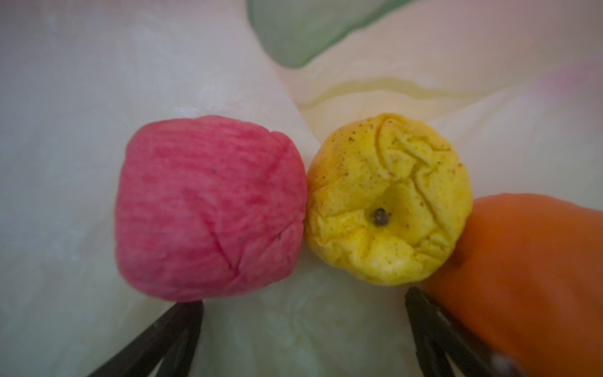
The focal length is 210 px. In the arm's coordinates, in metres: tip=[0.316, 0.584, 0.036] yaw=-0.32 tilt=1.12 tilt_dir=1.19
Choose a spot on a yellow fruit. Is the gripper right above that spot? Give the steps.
Yellow fruit: pixel (388, 198)
Where the gripper would land: (300, 308)
Error right in the image ≈ 0.027 m
Error up in the image ≈ 0.027 m
Image right, in the arm's axes = (cos(yaw), sin(yaw)) = (cos(-0.32), sin(-0.32)) = (0.949, -0.315)
Image up, in the arm's axes = (-sin(yaw), cos(yaw)) = (0.315, 0.949)
Move = error right × image right + error up × image up = 0.027 × (0.949, -0.315) + 0.027 × (0.315, 0.949) = (0.034, 0.017) m
New position = tip + move = (0.316, 0.584) + (0.034, 0.017) = (0.350, 0.601) m
Length of the move = √(0.034² + 0.017²) = 0.038 m
Lined up (within 0.02 m)? 0.038 ≥ 0.02, so no
